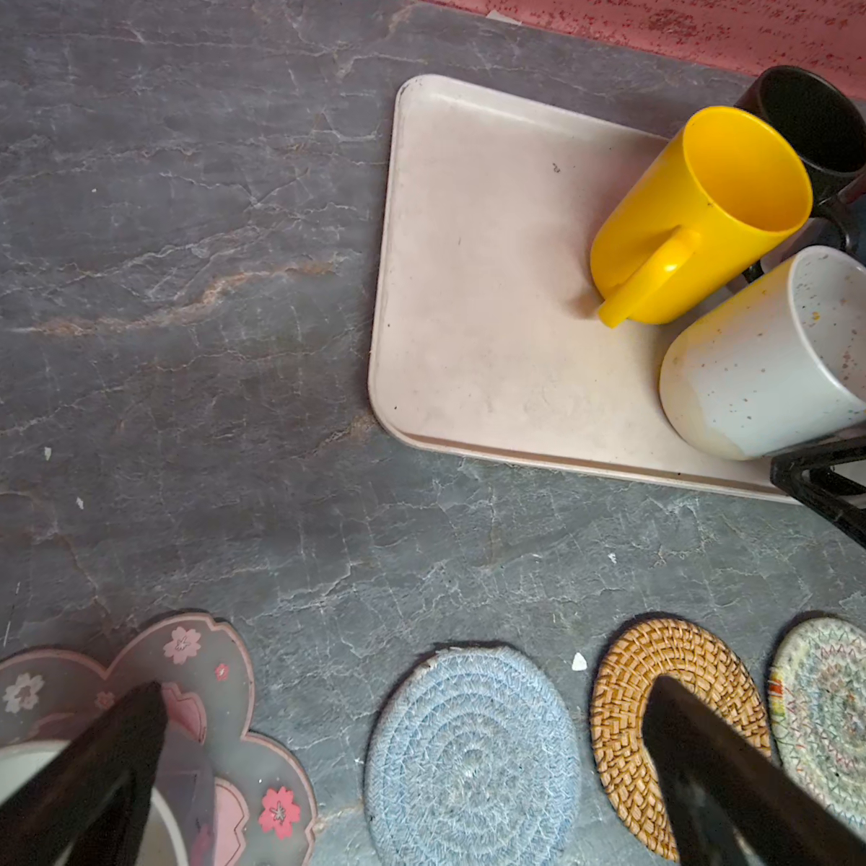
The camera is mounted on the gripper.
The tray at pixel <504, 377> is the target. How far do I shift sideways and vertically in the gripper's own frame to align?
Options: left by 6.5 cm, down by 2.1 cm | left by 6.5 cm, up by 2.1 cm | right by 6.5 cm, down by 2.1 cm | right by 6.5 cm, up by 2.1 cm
right by 6.5 cm, down by 2.1 cm
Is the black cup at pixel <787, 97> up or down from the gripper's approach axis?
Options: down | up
up
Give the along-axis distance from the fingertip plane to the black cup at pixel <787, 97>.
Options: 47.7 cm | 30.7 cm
30.7 cm
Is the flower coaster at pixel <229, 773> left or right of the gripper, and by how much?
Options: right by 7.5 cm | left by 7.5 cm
left by 7.5 cm
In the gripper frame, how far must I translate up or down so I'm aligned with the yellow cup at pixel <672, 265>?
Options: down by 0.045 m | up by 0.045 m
up by 0.045 m
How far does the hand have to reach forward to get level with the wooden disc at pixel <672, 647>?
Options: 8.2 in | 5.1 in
5.1 in
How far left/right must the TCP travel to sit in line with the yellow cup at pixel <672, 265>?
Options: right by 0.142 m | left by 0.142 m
right by 0.142 m
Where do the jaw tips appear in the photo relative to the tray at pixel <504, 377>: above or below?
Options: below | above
below
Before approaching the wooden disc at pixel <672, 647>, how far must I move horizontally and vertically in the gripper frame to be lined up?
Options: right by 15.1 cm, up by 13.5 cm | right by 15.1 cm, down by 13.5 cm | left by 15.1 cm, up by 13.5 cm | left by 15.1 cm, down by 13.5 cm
right by 15.1 cm, down by 13.5 cm
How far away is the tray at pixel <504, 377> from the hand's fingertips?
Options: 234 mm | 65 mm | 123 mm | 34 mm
234 mm
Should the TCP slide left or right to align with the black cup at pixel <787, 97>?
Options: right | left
right
